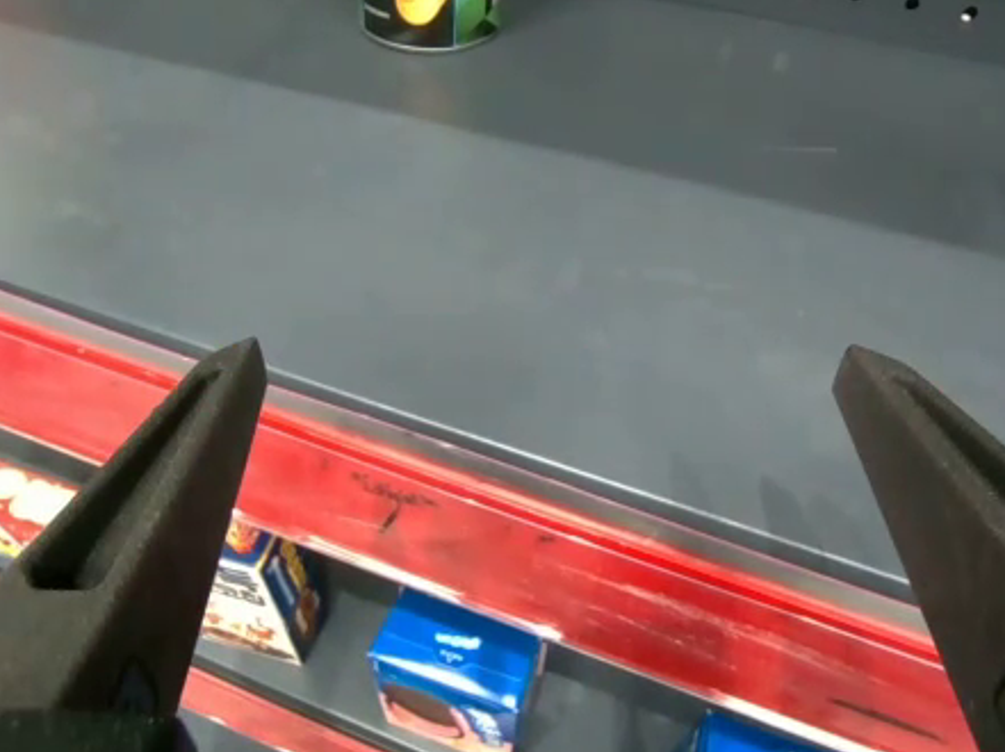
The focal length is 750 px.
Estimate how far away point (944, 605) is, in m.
0.094
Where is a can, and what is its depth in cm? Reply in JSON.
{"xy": [427, 14], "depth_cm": 31.8}
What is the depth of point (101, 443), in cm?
23.2
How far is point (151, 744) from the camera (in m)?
0.063
